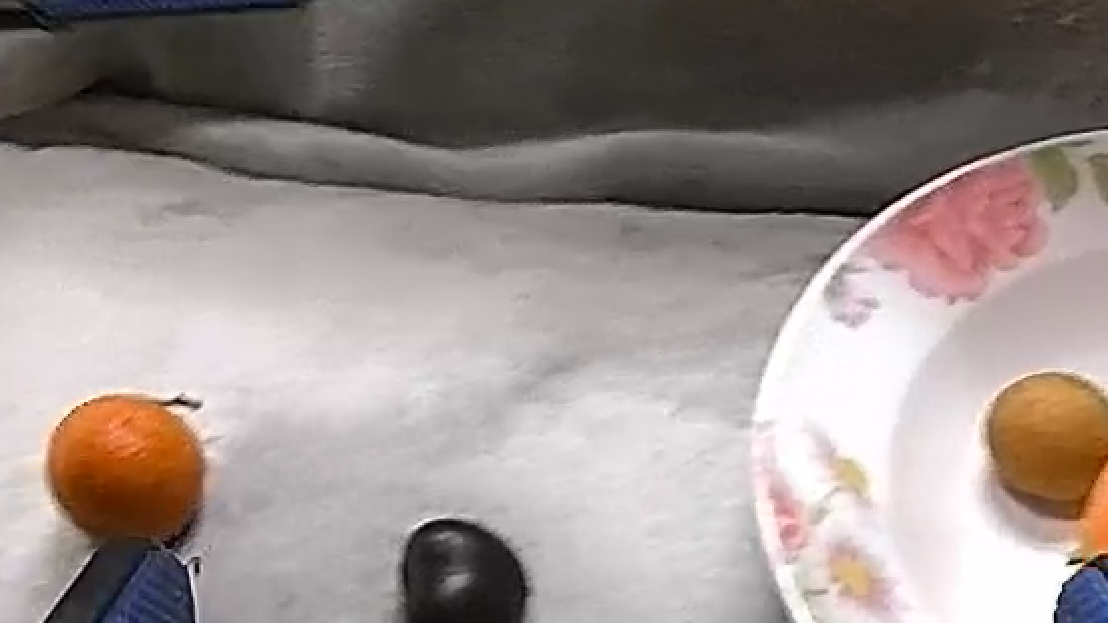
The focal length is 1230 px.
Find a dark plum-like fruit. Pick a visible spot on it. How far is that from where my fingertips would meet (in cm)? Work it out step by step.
Where the fingertips would meet: pixel (623, 568), depth: about 12.9 cm
Dark plum-like fruit: pixel (462, 588), depth: about 22.2 cm
Ahead = object depth - fingertip depth = 22.2 - 12.9 = 9.3 cm
Right of the fingertips: about -2.9 cm
Down from the fingertips: about 3.0 cm
Total distance = sqrt(ahead^2 + right^2 + down^2) = sqrt(9.3^2 + (-2.9)^2 + 3.0^2) = 10.2 cm
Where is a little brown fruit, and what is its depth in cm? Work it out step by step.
Pixel: (1049, 438)
Edge pixels: (1014, 499), (1081, 376)
Span in the image = sqrt((1081 - 1014)^2 + (499 - 376)^2) = 140 px
True span: about 2.7 cm
Depth = focal length * true span / span in the image = 1230 * 2.7 / 140 = 23.7 cm
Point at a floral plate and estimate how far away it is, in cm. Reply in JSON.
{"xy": [816, 548], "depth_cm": 20.4}
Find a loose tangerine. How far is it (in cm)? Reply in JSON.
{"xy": [124, 464], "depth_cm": 24.7}
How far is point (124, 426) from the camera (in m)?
0.252
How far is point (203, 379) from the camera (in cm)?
30.5
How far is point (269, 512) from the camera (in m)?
0.265
